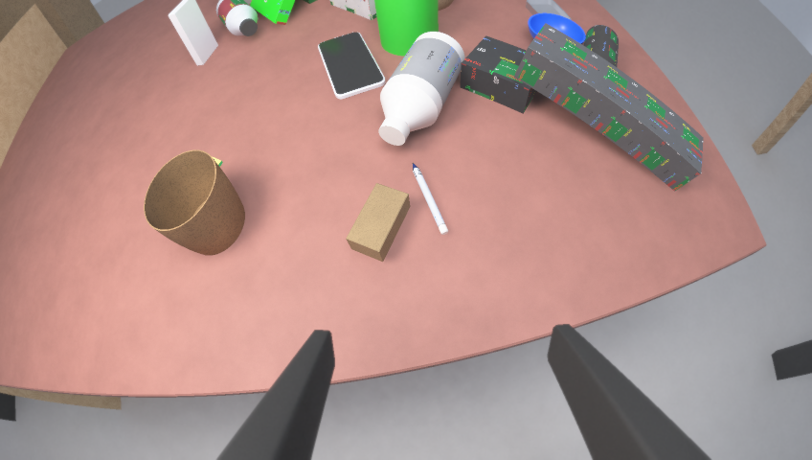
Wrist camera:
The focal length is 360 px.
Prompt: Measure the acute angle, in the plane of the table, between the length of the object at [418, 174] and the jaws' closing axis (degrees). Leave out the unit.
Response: 70

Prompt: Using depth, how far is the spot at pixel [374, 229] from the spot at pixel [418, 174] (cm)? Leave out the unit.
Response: 8

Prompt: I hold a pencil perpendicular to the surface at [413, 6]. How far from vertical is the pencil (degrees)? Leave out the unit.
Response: 90

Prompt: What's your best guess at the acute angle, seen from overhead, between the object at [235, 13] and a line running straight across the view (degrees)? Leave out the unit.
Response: 53

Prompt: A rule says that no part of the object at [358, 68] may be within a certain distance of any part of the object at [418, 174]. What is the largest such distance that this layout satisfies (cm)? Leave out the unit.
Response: 14

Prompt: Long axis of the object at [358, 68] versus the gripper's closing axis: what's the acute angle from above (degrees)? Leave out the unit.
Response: 70

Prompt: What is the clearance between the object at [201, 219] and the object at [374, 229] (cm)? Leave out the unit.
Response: 13

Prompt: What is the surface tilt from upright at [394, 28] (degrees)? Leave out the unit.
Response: 0

